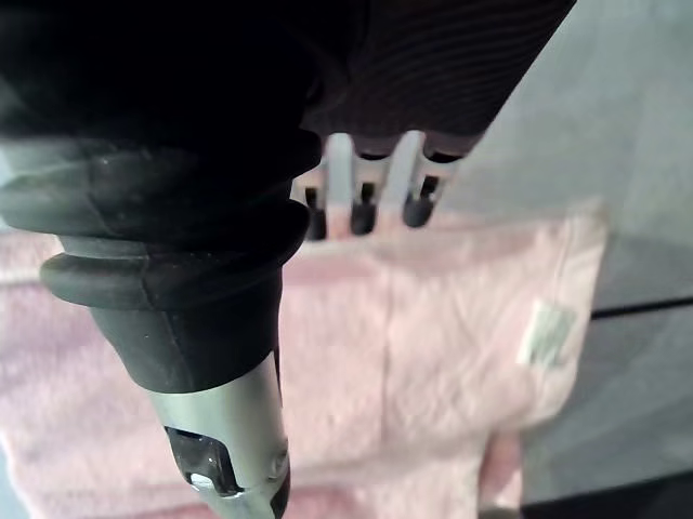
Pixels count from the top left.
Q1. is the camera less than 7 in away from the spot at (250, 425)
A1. yes

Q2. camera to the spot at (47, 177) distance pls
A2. It's 1.8 in away.

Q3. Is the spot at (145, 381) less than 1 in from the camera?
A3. no

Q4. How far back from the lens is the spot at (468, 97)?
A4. I'd say 3.0 in.

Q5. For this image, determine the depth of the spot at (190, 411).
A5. Somewhere near 2.9 in.

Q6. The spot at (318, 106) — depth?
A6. That's 2.6 in.

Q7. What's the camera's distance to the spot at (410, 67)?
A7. 2.5 in or so.

